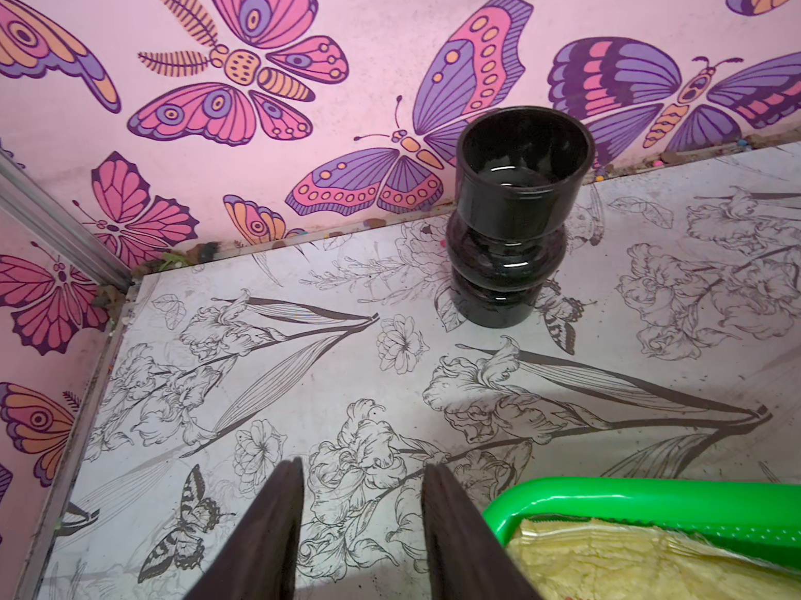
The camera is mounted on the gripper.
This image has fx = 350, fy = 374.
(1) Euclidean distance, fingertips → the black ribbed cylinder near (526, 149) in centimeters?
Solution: 27
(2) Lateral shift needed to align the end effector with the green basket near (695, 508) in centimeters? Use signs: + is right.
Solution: +18
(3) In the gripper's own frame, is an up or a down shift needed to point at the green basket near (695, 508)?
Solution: down
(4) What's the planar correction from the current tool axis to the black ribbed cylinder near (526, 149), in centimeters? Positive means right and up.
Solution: +13, +5
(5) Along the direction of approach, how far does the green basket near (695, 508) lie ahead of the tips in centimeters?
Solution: 6
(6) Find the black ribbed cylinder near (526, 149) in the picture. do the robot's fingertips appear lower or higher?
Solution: lower
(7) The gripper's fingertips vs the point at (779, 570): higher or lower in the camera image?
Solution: higher
